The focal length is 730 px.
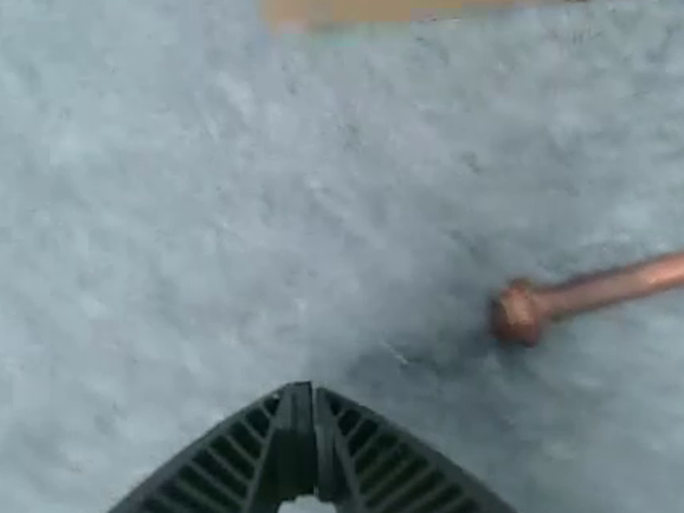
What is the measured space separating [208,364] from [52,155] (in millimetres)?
91

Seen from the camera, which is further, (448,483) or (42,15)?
(42,15)

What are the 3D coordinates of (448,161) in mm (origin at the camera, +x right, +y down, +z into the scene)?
(36, -32, 244)

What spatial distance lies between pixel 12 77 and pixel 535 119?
0.182m

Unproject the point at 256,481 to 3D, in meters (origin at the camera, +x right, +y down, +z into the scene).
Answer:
(-0.012, 0.031, 0.100)

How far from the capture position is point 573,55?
26.1 cm

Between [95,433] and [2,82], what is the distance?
0.130m

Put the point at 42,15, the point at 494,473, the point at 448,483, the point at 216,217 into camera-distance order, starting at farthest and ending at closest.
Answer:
the point at 42,15 → the point at 216,217 → the point at 494,473 → the point at 448,483

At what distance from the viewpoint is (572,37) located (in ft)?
0.868

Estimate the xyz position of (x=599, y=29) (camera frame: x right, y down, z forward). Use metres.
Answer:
(0.094, -0.082, 0.266)

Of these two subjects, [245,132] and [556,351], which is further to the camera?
[245,132]

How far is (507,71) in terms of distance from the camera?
10.18 inches

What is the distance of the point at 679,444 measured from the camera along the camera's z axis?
0.686 ft

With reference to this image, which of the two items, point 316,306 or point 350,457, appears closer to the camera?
point 350,457

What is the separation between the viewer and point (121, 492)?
0.668 ft

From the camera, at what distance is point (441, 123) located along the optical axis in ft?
0.822

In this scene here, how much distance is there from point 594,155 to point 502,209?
3.9 cm

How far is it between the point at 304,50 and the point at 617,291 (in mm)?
136

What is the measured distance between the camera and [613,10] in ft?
0.883

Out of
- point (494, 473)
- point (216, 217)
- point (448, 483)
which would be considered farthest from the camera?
point (216, 217)

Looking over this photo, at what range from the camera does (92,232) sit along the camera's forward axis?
0.235 meters

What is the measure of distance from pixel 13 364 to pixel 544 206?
6.78 inches

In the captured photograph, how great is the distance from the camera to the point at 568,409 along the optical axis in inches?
8.37
